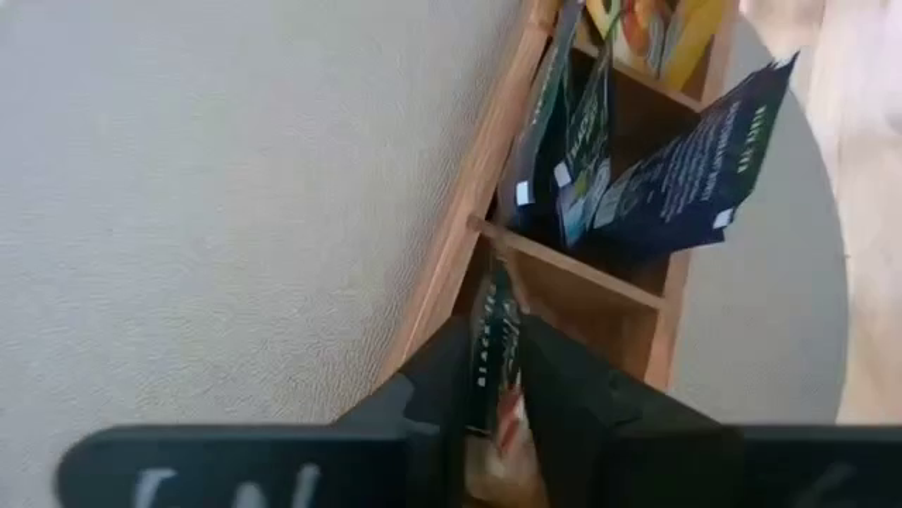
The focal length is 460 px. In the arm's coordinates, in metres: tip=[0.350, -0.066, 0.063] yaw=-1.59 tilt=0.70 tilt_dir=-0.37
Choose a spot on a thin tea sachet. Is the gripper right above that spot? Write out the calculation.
Thin tea sachet: at (492, 339)
Spot straight below the gripper: (493, 339)
Offset right in the picture ≈ 0.000 m
Offset up in the picture ≈ 0.000 m
Picture right, in the arm's axes = (cos(yaw), sin(yaw)) = (cos(-1.59), sin(-1.59)) = (-0.019, -1.000)
Picture up, in the arm's axes = (-sin(yaw), cos(yaw)) = (1.000, -0.019)
Move = offset right · picture right + offset up · picture up = 0.000 · (-0.019, -1.000) + 0.000 · (1.000, -0.019) = (0.000, 0.000) m
New position = tip + move = (0.350, -0.066) + (0.000, 0.000) = (0.350, -0.066) m
Distance to move = √(0.000² + 0.000²) = 0.000 m
Lined up (within 0.02 m)? 0.000 < 0.02, so yes
